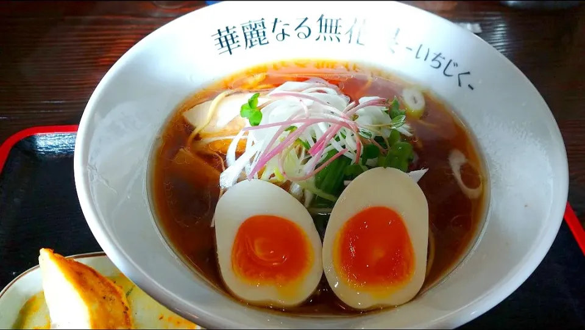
Question: Quick one: depth of the soft-boiled egg half near 378,240, in m? Digits only.
Answer: 0.21

Question: The spot at 245,169 is how far from the camera, in m? Digits only.
Answer: 0.24

Question: Camera distance of the spot at 196,114, in m? Digits only.
Answer: 0.26

Question: Depth to the spot at 423,150, please. I need it in m. Digits only.
Answer: 0.26

